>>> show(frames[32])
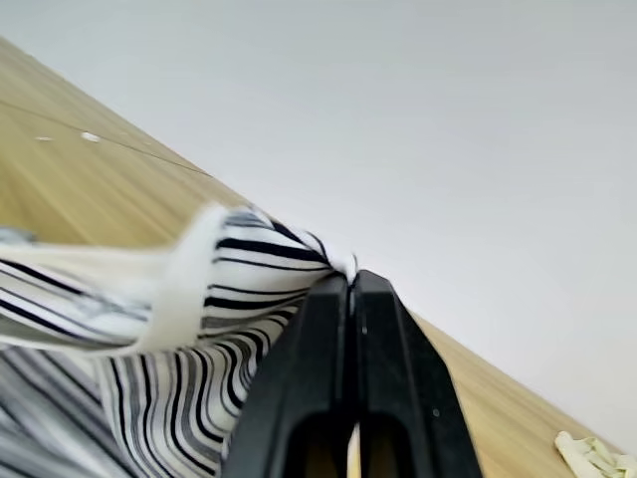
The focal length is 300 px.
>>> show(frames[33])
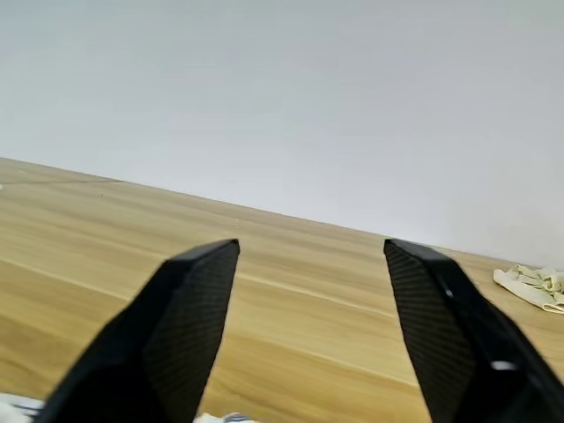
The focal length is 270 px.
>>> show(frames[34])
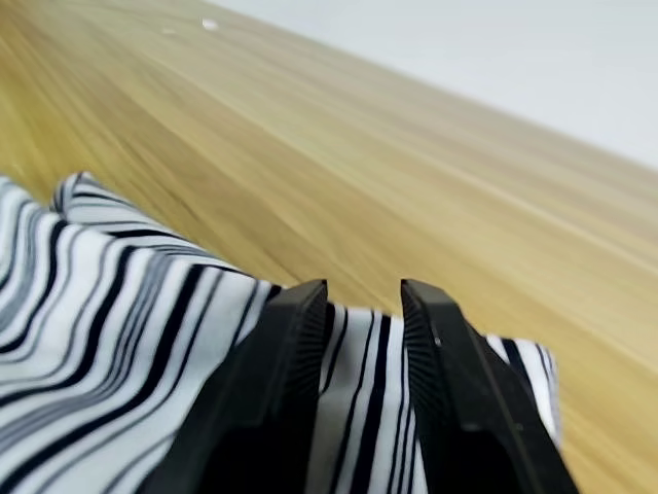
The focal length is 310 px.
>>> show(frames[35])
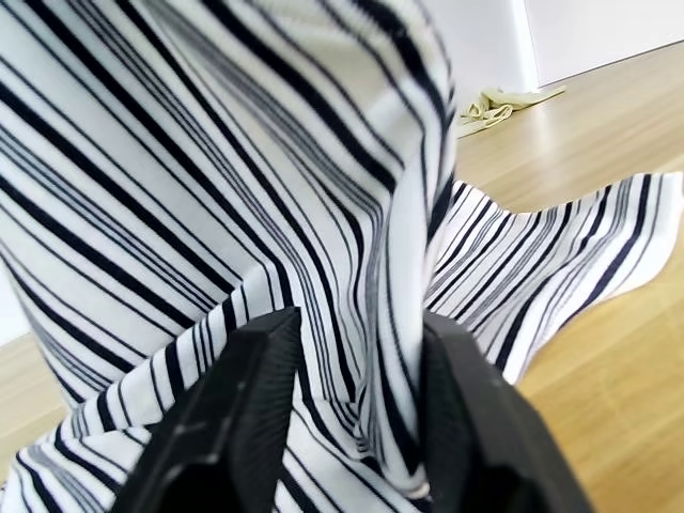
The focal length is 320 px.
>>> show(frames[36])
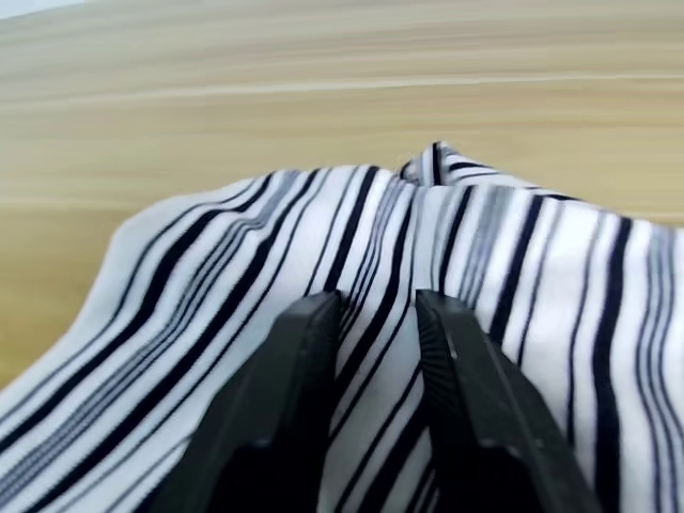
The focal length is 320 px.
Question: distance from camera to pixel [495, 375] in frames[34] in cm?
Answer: 6 centimetres

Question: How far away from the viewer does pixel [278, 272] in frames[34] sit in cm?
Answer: 15 centimetres

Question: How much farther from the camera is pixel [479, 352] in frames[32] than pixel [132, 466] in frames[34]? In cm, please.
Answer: 50 centimetres

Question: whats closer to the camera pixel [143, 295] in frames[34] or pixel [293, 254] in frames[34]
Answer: pixel [143, 295] in frames[34]

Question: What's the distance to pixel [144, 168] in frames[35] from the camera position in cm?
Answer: 11 centimetres

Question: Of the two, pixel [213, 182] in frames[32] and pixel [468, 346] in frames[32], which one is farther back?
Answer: pixel [213, 182] in frames[32]

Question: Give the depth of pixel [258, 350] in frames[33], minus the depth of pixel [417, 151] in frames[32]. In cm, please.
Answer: -34 centimetres

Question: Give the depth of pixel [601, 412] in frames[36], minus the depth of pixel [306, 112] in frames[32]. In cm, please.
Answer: -58 centimetres

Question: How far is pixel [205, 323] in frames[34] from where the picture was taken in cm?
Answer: 10 centimetres

